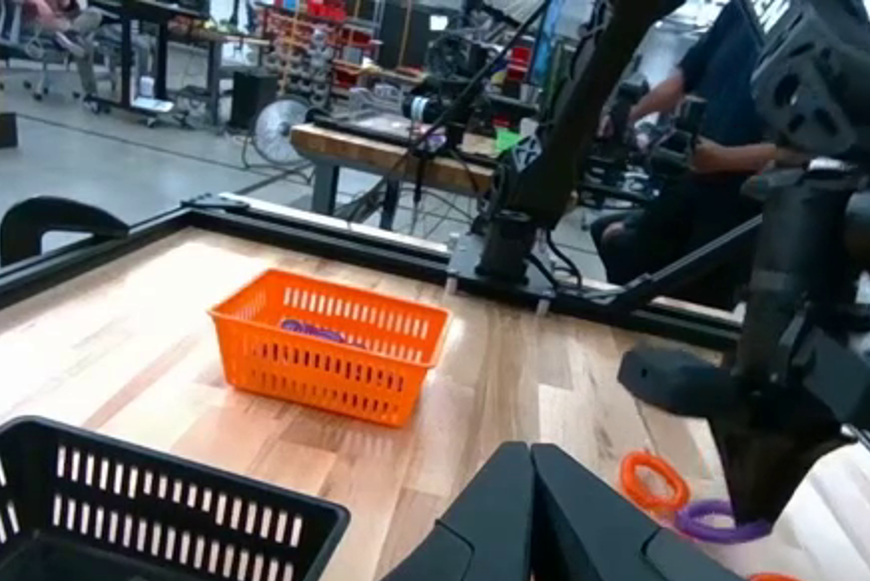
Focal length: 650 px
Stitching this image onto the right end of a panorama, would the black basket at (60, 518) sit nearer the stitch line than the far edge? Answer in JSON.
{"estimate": "yes"}
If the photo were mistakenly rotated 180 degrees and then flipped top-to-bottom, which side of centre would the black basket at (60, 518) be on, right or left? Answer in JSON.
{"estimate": "right"}
